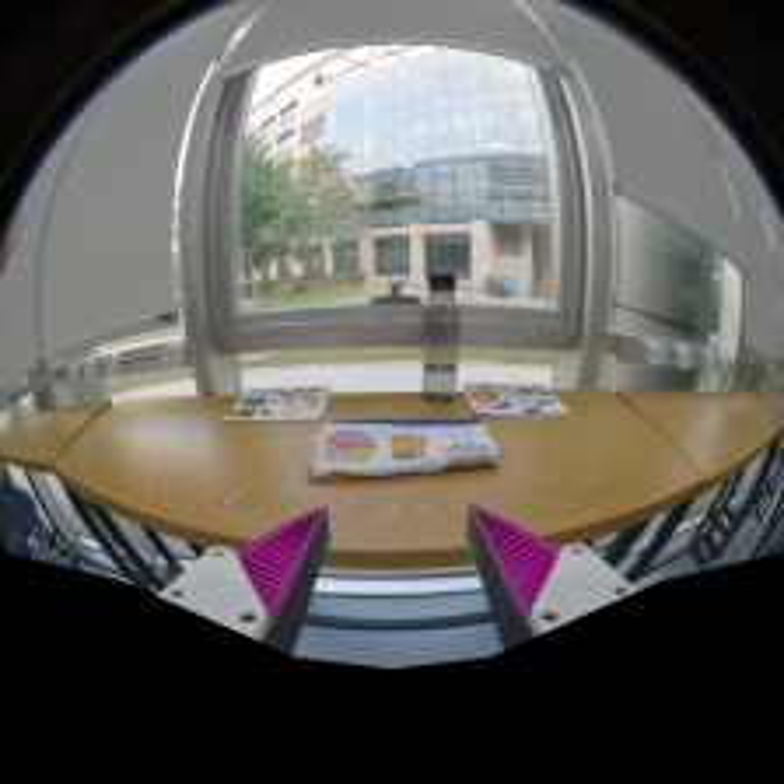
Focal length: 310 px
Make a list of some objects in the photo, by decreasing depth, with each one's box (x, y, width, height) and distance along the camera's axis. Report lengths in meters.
- sticker sheet: [224, 385, 105, 35]; 0.615 m
- sticker sheet: [466, 385, 104, 31]; 0.608 m
- clear water bottle: [424, 273, 38, 129]; 0.541 m
- sticker sheet: [312, 416, 188, 64]; 0.436 m

